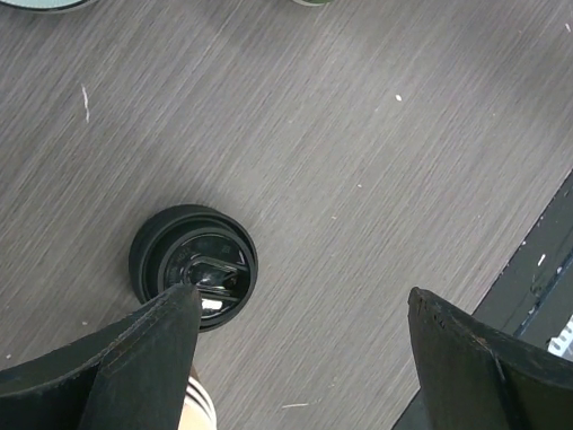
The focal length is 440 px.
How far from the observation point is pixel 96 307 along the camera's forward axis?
336 millimetres

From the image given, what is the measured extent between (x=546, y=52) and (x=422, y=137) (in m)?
0.15

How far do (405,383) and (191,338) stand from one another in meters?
0.33

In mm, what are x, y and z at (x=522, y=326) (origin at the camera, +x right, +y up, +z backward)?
(242, -114, -432)

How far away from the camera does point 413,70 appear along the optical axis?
0.37 meters

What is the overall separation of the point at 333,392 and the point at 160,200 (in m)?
0.23

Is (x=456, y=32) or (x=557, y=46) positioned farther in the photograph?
(x=557, y=46)

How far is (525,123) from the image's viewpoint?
406mm

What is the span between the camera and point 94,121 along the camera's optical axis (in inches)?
12.69

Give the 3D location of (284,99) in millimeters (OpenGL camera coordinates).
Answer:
(-1, 90, -352)

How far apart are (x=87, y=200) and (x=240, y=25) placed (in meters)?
0.17

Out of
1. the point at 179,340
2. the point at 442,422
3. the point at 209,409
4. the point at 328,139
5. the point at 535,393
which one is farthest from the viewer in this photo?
the point at 328,139

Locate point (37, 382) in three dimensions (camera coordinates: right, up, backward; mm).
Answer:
(-40, -27, -72)

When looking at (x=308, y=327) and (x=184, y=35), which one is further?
(x=308, y=327)

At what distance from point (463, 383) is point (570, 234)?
16.62 inches

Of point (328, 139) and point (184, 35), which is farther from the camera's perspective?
point (328, 139)

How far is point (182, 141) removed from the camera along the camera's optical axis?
1.109ft

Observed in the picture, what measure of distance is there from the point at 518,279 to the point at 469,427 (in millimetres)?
387

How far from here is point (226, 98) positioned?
1.121ft

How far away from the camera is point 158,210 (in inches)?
13.36

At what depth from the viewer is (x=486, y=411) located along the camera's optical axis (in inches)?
3.19

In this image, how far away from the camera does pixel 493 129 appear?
1.310 feet

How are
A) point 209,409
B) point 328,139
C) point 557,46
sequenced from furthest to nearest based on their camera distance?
point 557,46, point 328,139, point 209,409
